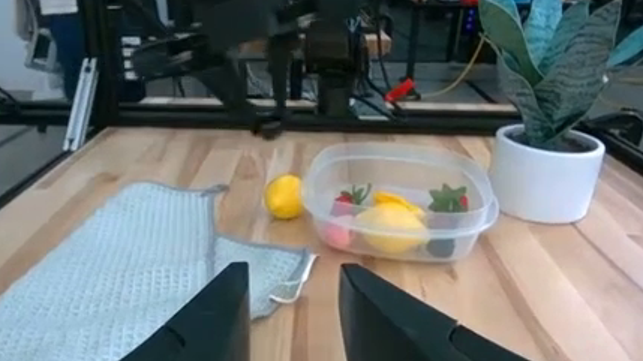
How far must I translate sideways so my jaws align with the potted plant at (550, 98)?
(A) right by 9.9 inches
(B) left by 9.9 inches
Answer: (A)
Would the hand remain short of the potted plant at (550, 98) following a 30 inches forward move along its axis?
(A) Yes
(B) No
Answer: (B)
